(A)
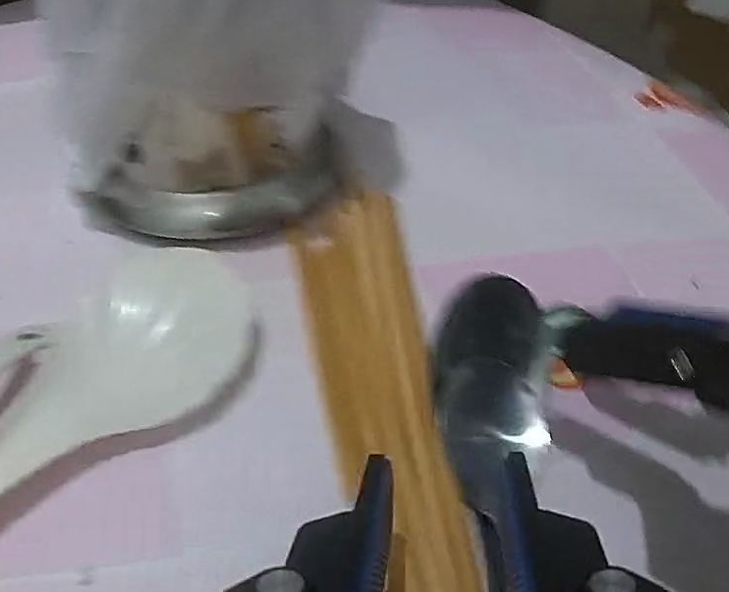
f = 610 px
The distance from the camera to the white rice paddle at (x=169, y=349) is 198 millimetres.
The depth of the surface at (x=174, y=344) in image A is 199 millimetres.
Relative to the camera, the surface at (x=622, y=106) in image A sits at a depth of 374 millimetres.
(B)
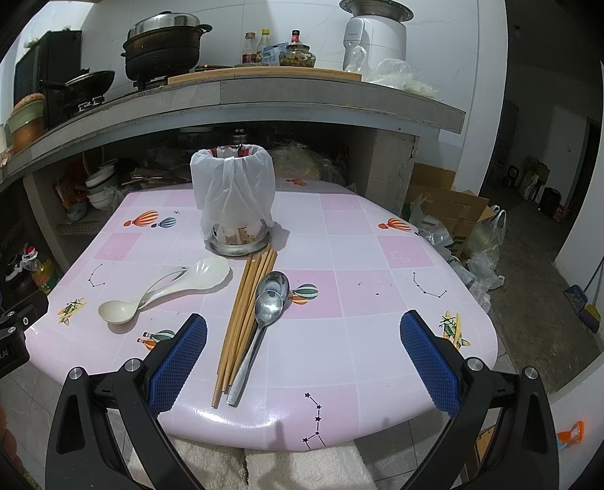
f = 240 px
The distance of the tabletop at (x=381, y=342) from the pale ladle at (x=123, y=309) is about 365 millimetres.
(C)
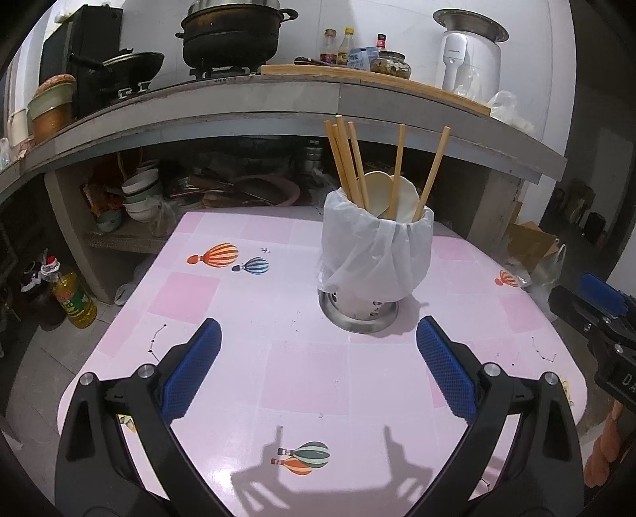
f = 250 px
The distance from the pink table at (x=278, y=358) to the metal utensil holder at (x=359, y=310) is 120 millimetres.
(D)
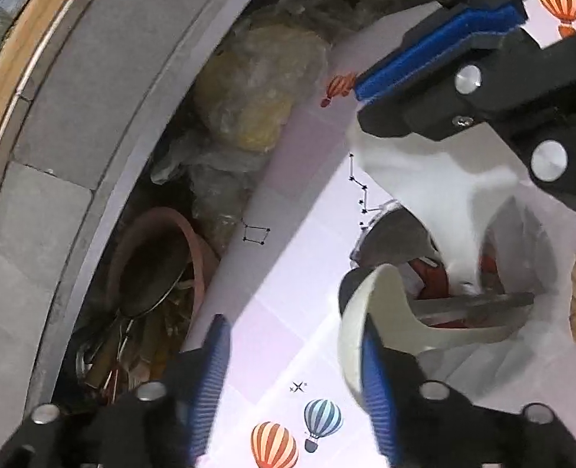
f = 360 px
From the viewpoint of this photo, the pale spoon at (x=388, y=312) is 138 millimetres away.
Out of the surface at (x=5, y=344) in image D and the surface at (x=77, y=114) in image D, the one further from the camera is the surface at (x=5, y=344) in image D.
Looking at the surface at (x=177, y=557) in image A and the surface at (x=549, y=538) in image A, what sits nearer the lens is the surface at (x=549, y=538) in image A.
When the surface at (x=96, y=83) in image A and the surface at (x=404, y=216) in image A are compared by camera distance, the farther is the surface at (x=404, y=216) in image A.
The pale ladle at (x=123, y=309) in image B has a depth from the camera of 263 millimetres.
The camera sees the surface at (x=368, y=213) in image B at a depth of 541 millimetres.
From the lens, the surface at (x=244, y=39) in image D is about 389 millimetres away.
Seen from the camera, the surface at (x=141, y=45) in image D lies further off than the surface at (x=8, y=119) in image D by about 27 millimetres.
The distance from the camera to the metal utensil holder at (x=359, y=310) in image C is 307 millimetres.
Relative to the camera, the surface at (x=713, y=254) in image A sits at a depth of 276 millimetres.
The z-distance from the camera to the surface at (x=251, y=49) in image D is 381 millimetres.
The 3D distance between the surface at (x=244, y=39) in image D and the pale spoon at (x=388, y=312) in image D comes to 376 millimetres.
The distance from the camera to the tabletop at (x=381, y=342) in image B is 277 millimetres.
